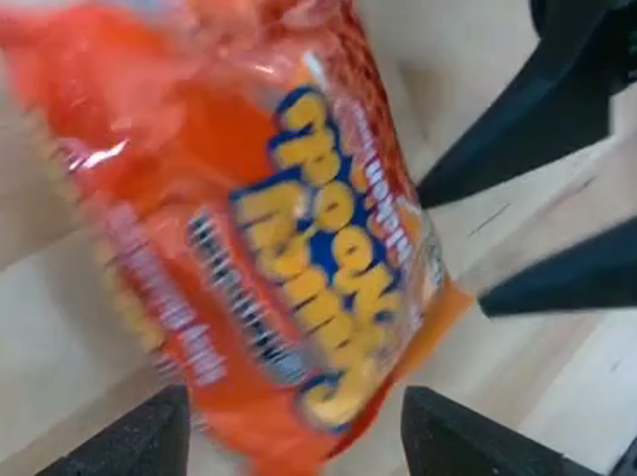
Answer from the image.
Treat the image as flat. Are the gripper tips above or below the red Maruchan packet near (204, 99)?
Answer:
Below.
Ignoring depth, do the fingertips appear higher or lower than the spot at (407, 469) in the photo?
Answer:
Higher.
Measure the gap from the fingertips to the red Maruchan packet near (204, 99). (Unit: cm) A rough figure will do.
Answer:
7cm.
